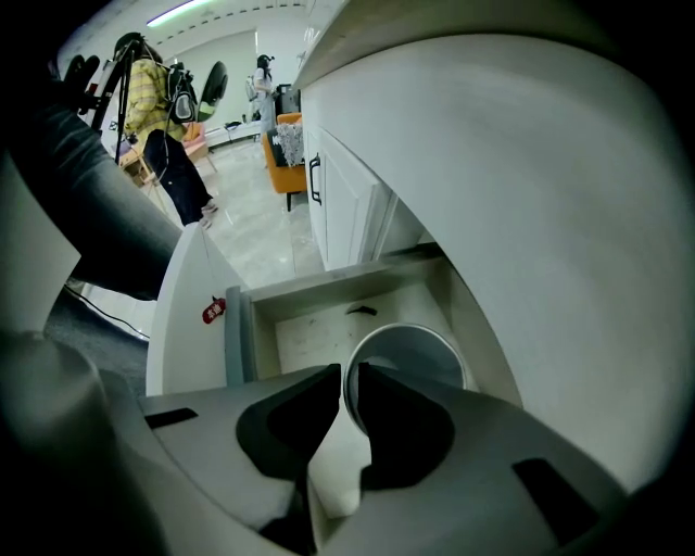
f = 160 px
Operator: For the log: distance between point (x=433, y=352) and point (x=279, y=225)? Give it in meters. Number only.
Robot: 1.164
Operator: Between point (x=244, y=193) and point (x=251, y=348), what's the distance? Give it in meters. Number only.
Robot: 1.709
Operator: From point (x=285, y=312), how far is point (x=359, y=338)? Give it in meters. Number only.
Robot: 0.090
